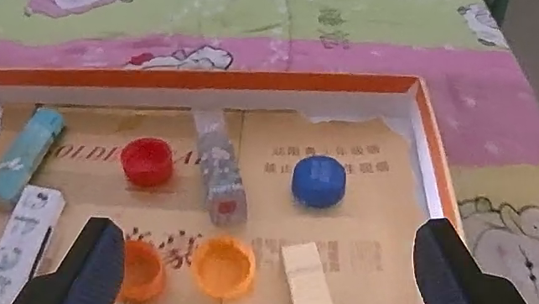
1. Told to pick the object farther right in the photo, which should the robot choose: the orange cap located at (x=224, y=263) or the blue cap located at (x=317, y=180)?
The blue cap
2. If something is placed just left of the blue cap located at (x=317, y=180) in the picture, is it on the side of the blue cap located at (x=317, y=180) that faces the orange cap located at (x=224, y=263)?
Yes
